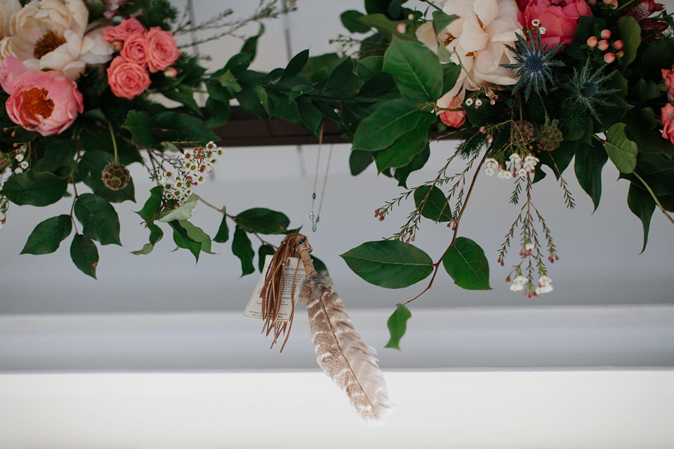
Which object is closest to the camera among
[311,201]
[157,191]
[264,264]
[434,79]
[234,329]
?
[434,79]

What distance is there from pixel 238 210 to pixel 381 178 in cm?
33

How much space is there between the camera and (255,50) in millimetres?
836

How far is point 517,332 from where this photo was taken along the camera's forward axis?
0.79 metres

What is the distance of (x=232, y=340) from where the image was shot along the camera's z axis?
33.4 inches

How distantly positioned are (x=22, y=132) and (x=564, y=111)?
85 cm

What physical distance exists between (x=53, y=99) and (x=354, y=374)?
614 mm

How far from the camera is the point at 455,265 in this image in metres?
0.55

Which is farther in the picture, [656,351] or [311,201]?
[311,201]

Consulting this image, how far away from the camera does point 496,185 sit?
3.16 feet

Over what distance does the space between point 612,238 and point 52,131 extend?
104 centimetres

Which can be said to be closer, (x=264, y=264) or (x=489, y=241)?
(x=264, y=264)

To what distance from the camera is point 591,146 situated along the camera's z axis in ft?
2.00

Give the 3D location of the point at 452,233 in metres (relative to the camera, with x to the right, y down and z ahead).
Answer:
(0.25, 0.02, 0.97)

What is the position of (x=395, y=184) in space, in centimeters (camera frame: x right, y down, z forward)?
(13, -9, 100)

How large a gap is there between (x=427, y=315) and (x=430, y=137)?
322 mm

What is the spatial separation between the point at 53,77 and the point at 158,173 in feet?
0.73

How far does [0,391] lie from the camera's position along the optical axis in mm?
838

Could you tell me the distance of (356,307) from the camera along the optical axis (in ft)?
2.97

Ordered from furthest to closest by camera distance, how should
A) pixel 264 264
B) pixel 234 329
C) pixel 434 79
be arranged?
pixel 234 329 → pixel 264 264 → pixel 434 79

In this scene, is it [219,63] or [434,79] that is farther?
[219,63]

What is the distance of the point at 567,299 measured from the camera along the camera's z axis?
862 mm

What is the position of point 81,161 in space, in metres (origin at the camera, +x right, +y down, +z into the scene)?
(-0.44, -0.11, 0.77)
